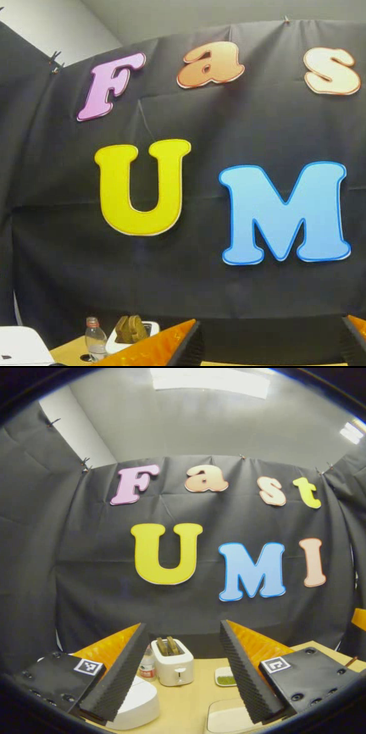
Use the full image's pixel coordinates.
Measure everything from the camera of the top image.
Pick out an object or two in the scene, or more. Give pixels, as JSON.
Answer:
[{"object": "white rice cooker", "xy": [1, 356]}]

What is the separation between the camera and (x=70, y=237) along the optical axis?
0.91 metres

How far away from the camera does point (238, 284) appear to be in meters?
0.70

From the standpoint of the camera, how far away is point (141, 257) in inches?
31.80

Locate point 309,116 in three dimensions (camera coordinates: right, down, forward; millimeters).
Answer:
(365, -238, 740)

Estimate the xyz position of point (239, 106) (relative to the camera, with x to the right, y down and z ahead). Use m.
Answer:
(0.165, -0.278, 0.824)

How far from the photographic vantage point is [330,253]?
621 millimetres

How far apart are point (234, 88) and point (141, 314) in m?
0.87

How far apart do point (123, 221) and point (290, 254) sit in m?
0.52

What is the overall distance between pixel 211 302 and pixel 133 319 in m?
0.24

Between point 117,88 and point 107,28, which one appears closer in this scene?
point 117,88

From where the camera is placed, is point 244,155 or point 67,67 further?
point 67,67

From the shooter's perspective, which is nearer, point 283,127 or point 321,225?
point 321,225

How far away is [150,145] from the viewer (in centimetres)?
87.5

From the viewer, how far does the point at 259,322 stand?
2.118 feet

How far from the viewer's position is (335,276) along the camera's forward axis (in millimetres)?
601

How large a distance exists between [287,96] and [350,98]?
0.20 metres

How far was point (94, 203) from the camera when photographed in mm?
900
